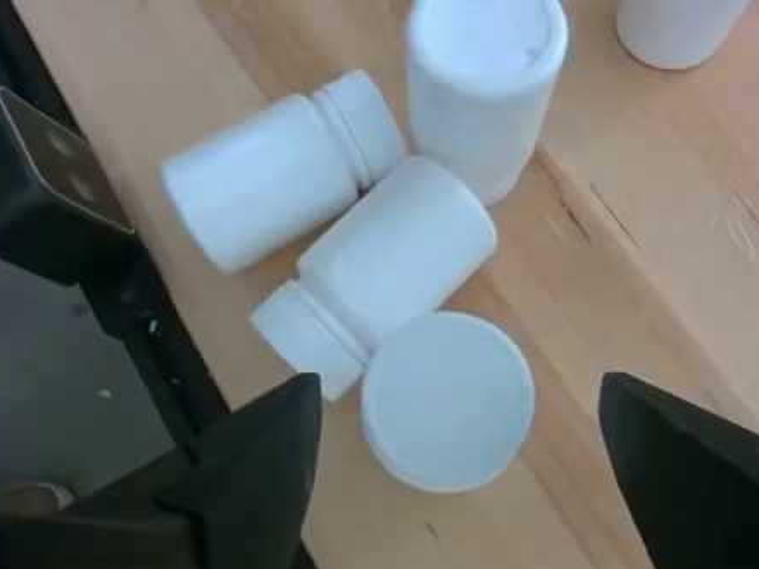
Q1. If fog creeps into the image from the top edge, which of the round cap at 307,337 or the bottle at 273,178 is swallowed first?
A1. the bottle

Q2. Which of the gripper's sides, left or right, faces the bottle at 273,178 from the wrist camera's view?
A2. left

Q3. Treating the picture as a map oriented with north at the top, which is further south: the bottle at 273,178 or the round cap at 307,337?
A3. the round cap

